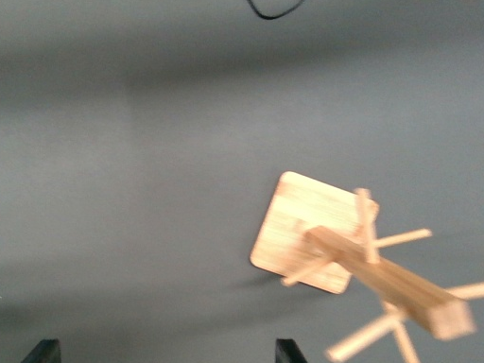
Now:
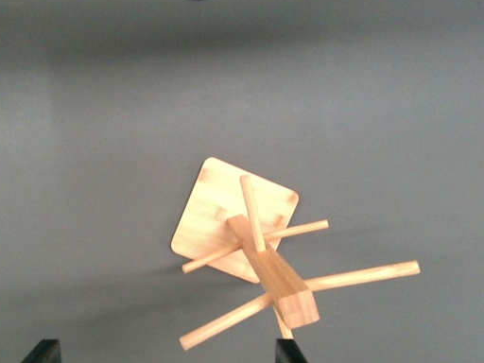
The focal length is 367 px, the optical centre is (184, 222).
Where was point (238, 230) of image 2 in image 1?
[329, 241]
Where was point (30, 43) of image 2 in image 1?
[110, 71]
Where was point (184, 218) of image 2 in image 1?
[263, 232]
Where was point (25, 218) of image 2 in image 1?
[107, 238]
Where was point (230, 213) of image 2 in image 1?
[309, 224]
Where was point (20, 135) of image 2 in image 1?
[102, 159]
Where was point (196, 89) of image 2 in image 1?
[271, 105]
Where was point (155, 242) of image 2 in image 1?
[233, 256]
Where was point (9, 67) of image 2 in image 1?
[91, 95]
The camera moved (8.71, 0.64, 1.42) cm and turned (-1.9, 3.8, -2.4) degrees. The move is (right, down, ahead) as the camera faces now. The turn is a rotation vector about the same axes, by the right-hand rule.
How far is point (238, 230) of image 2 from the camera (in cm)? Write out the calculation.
Match in image 1: (329, 241)
Lens distortion: small
With the camera's turn undone = (329, 241) rotated by (1.9, -3.8, 2.4) degrees = (301, 234)
Shift in x = 301 - 238 = 63 px
Pixels from centre = 301 - 184 = 117 px
Depth = (focal length × move right - pixels from centre × move ahead) / shift = (367 × 8.71 - 117 × 1.42) / 63 = (3196.57 - 166.14) / 63 = 3030.43 / 63 = 48.1 cm
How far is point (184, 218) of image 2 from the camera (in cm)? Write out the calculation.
Match in image 1: (263, 232)
Lens distortion: small
With the camera's turn undone = (263, 232) rotated by (1.9, -3.8, 2.4) degrees = (238, 223)
Shift in x = 238 - 184 = 54 px
Pixels from centre = 238 - 184 = 54 px
Depth = (focal length × move right - pixels from centre × move ahead) / shift = (367 × 8.71 - 54 × 1.42) / 54 = (3196.57 - 76.68) / 54 = 3119.89 / 54 = 57.8 cm
